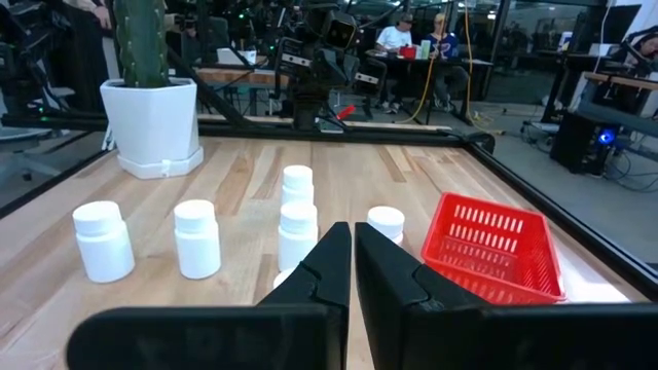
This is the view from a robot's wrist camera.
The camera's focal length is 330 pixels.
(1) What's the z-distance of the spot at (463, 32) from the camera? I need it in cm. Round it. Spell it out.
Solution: Four hundred thirty-five centimetres.
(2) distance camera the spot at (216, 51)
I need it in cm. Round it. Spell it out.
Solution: One hundred ninety-one centimetres.
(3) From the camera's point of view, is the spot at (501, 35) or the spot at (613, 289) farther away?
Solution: The spot at (501, 35).
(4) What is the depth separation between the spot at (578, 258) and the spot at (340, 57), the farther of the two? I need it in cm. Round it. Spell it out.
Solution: Fifteen centimetres.
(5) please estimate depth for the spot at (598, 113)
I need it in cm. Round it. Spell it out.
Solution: Three hundred eight centimetres.
